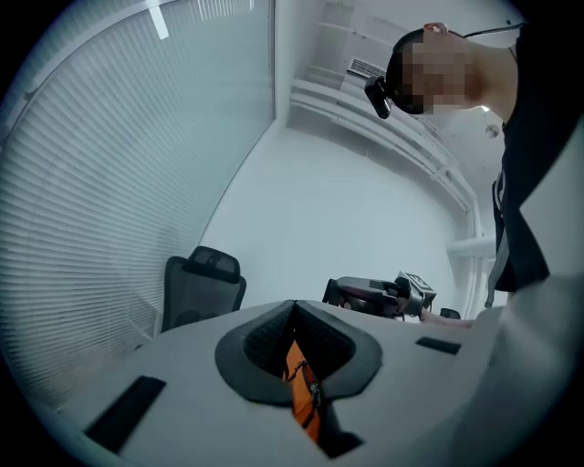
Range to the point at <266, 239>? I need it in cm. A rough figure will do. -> 113 centimeters.
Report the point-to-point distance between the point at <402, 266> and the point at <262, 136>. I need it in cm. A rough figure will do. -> 194 centimeters.
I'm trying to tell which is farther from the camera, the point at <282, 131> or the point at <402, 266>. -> The point at <282, 131>.
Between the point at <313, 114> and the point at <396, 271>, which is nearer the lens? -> The point at <396, 271>.
